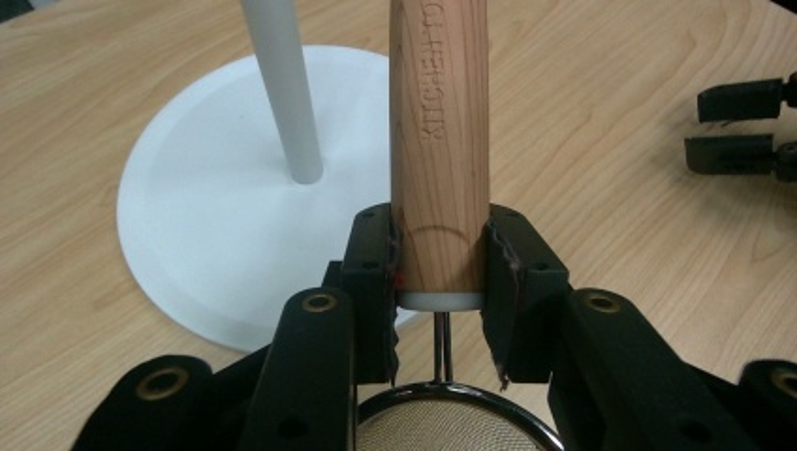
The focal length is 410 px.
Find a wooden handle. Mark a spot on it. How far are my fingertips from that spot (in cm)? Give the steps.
Where the fingertips would meet: at (433, 252), depth ≈ 11.4 cm
Wooden handle: at (438, 27), depth ≈ 9.4 cm
Ahead = object depth - fingertip depth = 9.4 - 11.4 = -2.0 cm
Right of the fingertips ≈ 0.0 cm
Down from the fingertips ≈ -5.4 cm
Total distance = √(ahead² + right² + down²) = √((-2.0)² + 0.0² + (-5.4)²) = 5.8 cm
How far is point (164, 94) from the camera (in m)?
0.272
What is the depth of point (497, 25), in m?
0.319
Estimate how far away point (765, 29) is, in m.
0.329
